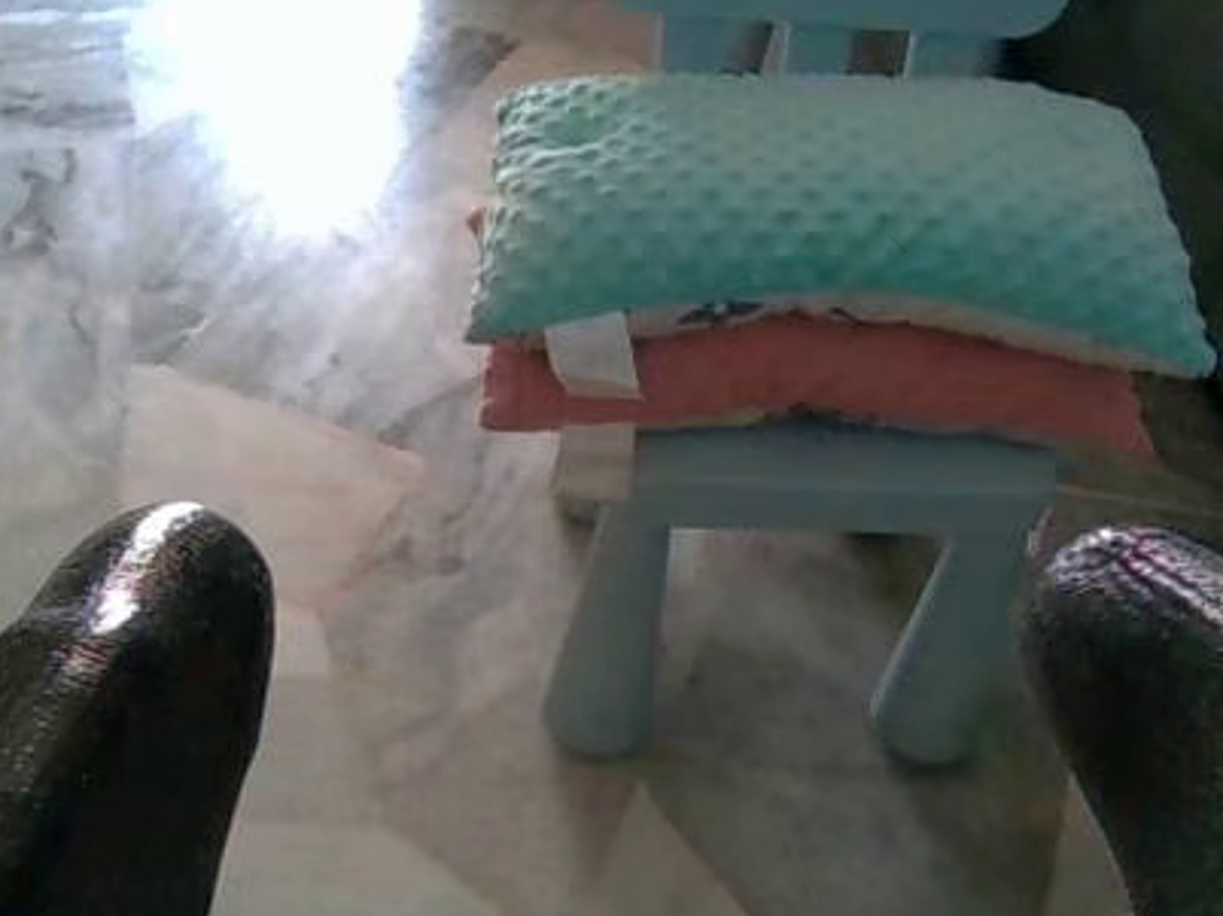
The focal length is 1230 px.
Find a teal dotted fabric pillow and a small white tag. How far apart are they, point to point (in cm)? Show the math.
Teal dotted fabric pillow: at (838, 214), depth ≈ 71.8 cm
Small white tag: at (591, 357), depth ≈ 73.3 cm
Gap across the image ≈ 16.6 cm
Depth gap = 73.3 - 71.8 = 1.5 cm
Distance = sqrt(gap across the image^2 + depth gap^2) = sqrt(16.6^2 + 1.5^2) = 16.7 cm
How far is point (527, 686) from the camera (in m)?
1.040
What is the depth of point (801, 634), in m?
1.096
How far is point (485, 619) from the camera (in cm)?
108.9
